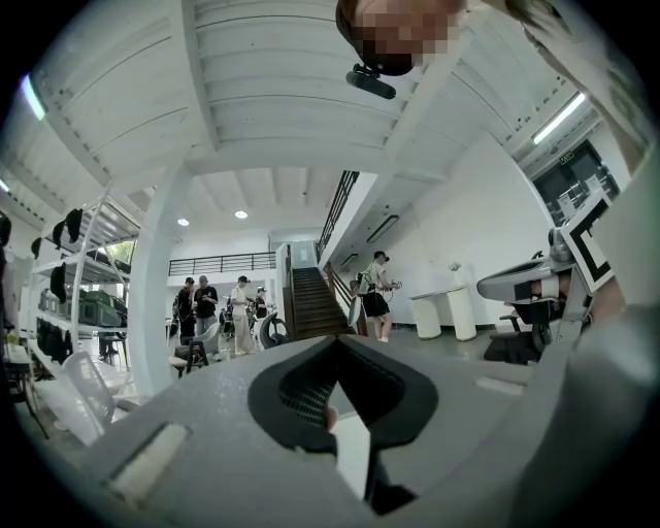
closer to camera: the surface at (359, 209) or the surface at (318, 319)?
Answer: the surface at (359, 209)
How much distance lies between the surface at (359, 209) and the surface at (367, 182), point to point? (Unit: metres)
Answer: 0.55 m
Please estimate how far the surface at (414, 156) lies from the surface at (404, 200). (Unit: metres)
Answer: 1.13 m
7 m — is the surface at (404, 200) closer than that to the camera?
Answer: yes
